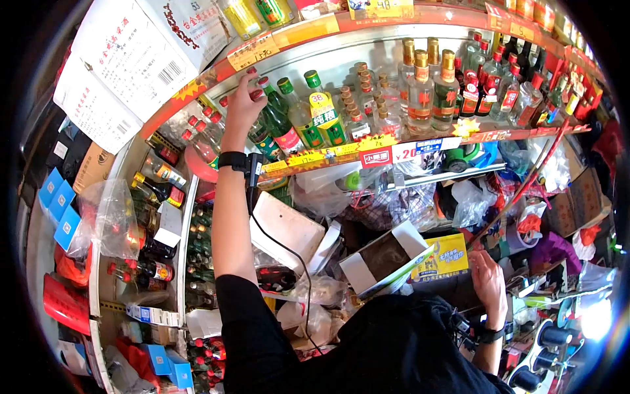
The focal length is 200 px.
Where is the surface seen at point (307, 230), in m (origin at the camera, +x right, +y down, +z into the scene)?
(-0.066, 0.108, 0.800)

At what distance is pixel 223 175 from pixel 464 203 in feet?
3.310

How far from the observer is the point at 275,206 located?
82.2 centimetres

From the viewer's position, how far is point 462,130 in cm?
47.1

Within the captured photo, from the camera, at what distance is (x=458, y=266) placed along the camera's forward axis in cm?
110.3

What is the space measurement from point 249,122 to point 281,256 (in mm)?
645

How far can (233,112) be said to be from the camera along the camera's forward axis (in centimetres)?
33.9

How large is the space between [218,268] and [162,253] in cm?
60.6

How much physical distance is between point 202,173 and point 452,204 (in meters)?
1.304

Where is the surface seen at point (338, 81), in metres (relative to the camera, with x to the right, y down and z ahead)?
(0.053, -0.465, 0.675)

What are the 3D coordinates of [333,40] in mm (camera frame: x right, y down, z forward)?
(30, -546, 516)

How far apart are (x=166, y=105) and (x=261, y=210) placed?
58.8 centimetres

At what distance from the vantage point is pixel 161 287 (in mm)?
590

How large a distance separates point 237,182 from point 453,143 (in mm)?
599

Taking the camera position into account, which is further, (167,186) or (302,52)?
(167,186)

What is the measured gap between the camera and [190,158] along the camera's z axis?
0.812 m

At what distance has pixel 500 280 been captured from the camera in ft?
0.981

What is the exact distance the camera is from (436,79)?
0.388 meters

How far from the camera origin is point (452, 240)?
1177 mm
